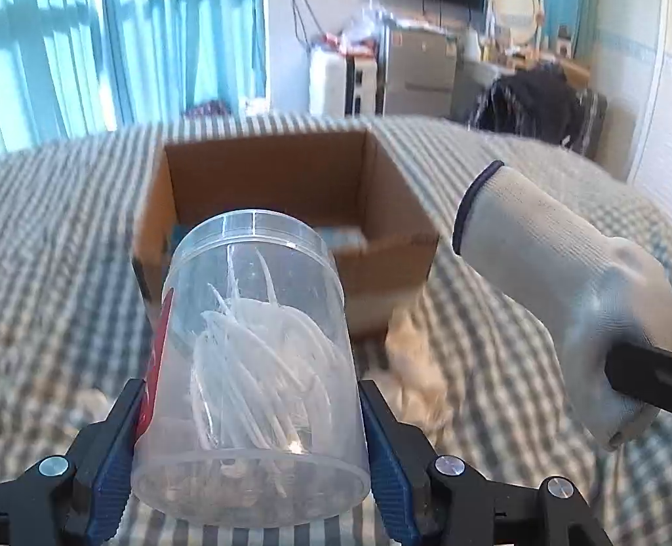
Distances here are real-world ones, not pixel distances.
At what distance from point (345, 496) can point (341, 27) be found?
2.34m

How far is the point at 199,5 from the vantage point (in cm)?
180.5

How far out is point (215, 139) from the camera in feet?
1.23

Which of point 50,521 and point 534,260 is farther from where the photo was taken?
point 534,260

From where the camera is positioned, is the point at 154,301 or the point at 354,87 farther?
the point at 354,87

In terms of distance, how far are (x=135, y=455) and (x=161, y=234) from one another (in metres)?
0.28

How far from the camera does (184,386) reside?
82 millimetres

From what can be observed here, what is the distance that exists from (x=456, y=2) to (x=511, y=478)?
8.126ft

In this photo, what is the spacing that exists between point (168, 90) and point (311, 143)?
2098mm

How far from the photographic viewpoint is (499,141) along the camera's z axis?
720 millimetres

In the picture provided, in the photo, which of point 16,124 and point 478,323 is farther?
point 16,124

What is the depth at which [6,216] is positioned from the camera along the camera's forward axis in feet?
1.34

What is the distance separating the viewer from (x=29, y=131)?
3.370ft

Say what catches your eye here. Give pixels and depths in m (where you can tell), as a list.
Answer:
- open cardboard box (391,204): 0.373 m
- clear plastic jar (252,361)

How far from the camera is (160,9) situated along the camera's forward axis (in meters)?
1.73

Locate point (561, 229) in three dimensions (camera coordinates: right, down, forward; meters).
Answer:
(0.093, -0.018, 0.145)

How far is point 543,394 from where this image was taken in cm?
29.4

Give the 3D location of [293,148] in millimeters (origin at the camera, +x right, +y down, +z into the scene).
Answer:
(-41, -129, 404)
